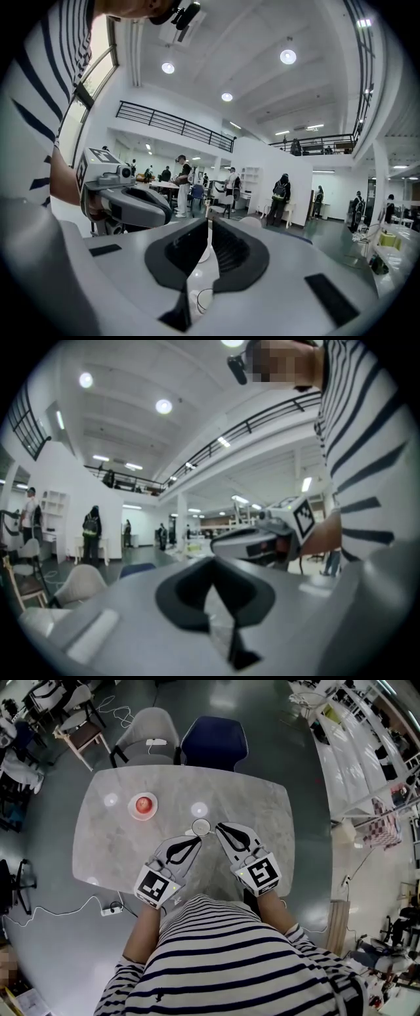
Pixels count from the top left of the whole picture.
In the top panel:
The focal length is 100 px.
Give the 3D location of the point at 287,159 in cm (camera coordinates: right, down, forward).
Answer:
(266.9, -29.9, 296.9)

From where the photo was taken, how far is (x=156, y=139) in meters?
3.896

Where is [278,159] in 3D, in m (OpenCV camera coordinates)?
(2.485, -0.341, 3.264)

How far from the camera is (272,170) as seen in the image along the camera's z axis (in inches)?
132.94

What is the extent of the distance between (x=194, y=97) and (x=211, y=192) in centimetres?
469.5

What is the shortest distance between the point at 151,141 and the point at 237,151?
14.184 feet

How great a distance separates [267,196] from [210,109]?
5.047m

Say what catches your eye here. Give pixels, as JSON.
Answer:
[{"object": "cup", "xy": [205, 300]}]

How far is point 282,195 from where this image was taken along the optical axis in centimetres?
253.8

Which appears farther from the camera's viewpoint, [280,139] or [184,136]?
[280,139]

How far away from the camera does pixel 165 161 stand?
6800 mm

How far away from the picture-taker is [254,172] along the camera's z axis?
12.874 feet

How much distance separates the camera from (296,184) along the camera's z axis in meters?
2.578

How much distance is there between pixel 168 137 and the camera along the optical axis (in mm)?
3810

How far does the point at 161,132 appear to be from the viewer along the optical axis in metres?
3.656

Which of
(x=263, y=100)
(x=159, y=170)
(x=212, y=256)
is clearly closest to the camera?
(x=212, y=256)

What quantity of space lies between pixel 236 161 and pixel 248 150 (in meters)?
0.842

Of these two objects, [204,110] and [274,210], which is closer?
[274,210]
